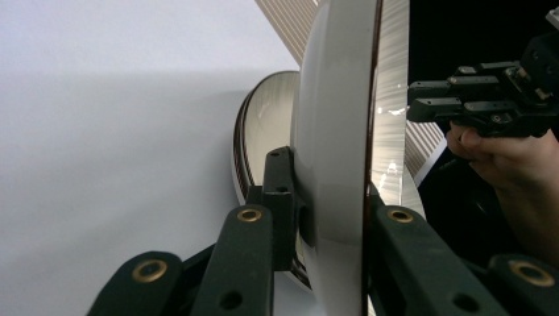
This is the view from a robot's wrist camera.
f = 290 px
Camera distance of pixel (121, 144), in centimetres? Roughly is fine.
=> 16 centimetres.
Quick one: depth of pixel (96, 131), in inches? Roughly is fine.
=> 6 inches.
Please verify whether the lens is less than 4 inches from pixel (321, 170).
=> Yes.
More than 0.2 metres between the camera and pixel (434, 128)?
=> Yes.
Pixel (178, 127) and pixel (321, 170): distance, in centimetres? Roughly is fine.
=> 14 centimetres.
